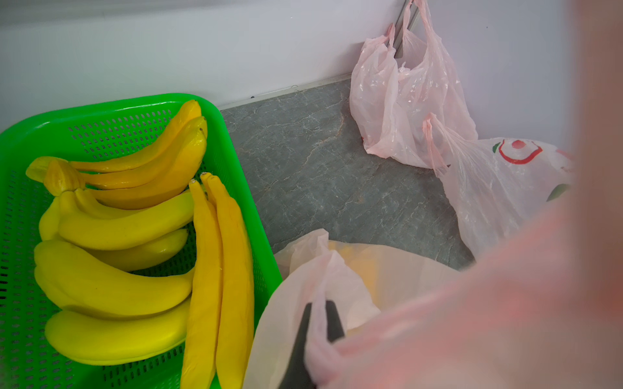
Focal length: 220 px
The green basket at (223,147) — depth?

317mm

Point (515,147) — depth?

364mm

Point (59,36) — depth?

298mm

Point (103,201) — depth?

304mm

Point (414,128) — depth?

487mm

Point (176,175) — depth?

303mm

